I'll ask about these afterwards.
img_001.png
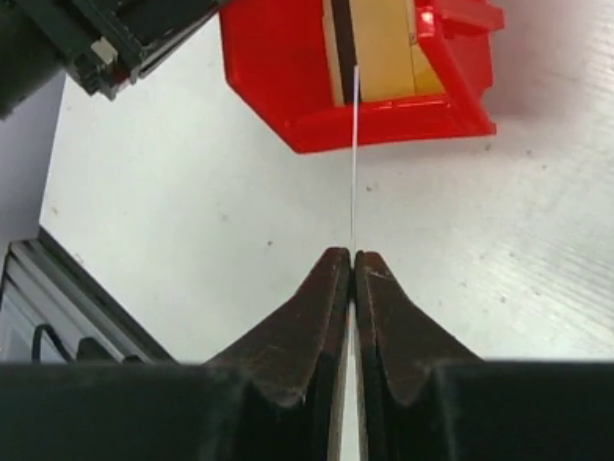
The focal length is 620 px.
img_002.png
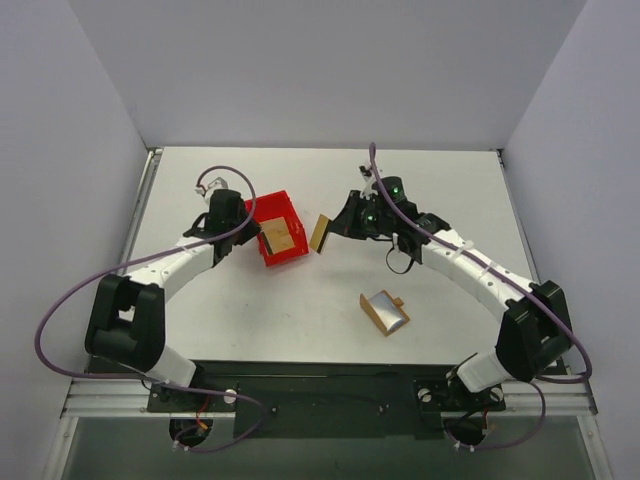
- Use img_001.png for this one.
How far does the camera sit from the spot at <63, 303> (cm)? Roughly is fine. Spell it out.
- sixty-six centimetres
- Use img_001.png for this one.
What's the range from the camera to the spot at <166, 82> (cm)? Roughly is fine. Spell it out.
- fifty-three centimetres
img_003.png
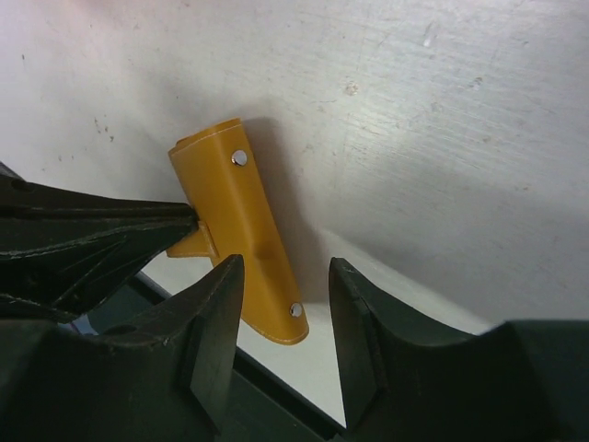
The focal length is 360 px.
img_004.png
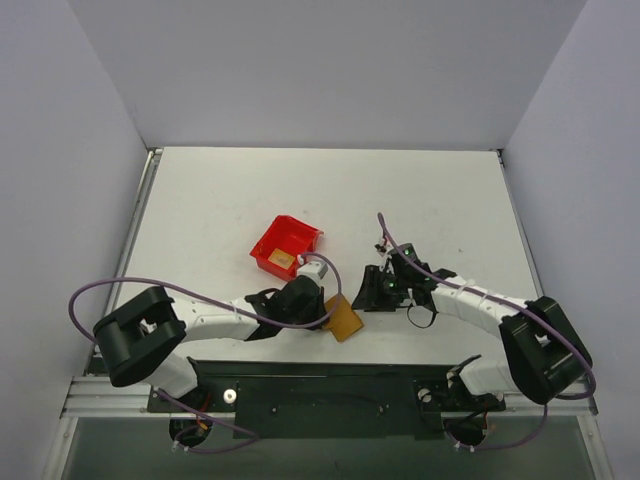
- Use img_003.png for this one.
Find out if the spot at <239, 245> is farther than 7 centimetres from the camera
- yes
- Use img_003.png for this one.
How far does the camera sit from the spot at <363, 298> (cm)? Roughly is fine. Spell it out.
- ten centimetres
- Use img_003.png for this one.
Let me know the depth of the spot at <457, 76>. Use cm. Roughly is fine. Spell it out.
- eleven centimetres
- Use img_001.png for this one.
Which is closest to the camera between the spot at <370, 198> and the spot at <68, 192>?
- the spot at <370, 198>
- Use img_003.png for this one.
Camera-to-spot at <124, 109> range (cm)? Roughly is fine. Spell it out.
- twenty-three centimetres
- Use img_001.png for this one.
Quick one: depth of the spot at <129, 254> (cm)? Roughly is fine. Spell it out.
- fifty-eight centimetres
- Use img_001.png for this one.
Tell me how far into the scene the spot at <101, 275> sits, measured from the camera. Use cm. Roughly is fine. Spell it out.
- sixty-one centimetres
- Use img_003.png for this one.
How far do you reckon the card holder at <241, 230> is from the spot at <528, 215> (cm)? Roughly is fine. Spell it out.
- eleven centimetres
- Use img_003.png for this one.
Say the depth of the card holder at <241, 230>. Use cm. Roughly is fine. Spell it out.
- seventeen centimetres
